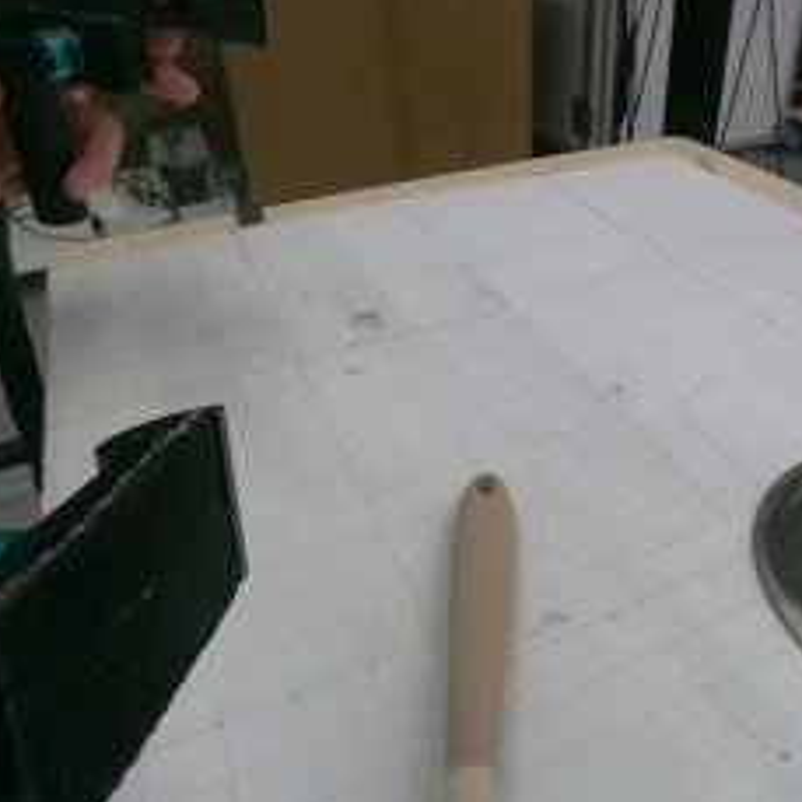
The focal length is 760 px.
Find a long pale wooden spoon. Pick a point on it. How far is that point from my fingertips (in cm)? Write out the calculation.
Where the fingertips would meet: at (578, 446), depth ~ 11.2 cm
Long pale wooden spoon: at (478, 628), depth ~ 24.4 cm
Ahead = object depth - fingertip depth = 24.4 - 11.2 = 13.2 cm
Right of the fingertips ~ -2.2 cm
Down from the fingertips ~ 6.6 cm
Straight-line distance = sqrt(ahead**2 + right**2 + down**2) = sqrt(13.2**2 + (-2.2)**2 + 6.6**2) = 14.9 cm
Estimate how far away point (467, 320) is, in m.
0.443
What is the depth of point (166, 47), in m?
0.347
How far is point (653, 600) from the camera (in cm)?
27.2
